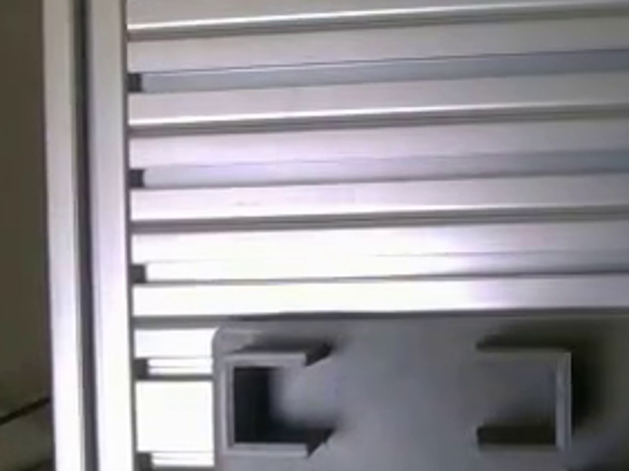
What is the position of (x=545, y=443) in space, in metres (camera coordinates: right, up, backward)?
(0.082, -0.073, -0.302)

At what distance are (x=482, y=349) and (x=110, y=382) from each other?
15.8 cm

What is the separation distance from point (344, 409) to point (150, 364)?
3.42 inches

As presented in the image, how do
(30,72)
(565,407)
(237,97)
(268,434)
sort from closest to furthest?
(565,407), (268,434), (237,97), (30,72)

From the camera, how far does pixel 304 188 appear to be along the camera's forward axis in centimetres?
36.4

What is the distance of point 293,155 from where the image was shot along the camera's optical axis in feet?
1.199

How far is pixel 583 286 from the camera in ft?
1.119

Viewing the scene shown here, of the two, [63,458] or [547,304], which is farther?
[63,458]

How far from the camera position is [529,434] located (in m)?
0.323

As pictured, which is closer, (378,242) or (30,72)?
(378,242)

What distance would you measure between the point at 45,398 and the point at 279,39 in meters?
0.992

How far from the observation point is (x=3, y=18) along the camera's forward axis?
1276mm

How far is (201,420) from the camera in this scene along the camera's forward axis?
36.7 cm

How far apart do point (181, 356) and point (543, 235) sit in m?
0.156

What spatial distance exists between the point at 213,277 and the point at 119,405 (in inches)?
2.65

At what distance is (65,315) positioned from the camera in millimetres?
379

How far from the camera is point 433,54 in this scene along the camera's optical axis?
35.7cm

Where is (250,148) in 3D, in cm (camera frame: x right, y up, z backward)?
(-2.6, 3.5, -36.9)

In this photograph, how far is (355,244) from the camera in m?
0.359

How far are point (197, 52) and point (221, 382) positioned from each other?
0.139 meters

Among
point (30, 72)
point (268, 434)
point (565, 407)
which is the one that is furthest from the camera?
point (30, 72)

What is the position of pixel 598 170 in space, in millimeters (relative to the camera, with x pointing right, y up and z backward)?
(112, 25, -343)

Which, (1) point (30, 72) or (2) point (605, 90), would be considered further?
(1) point (30, 72)
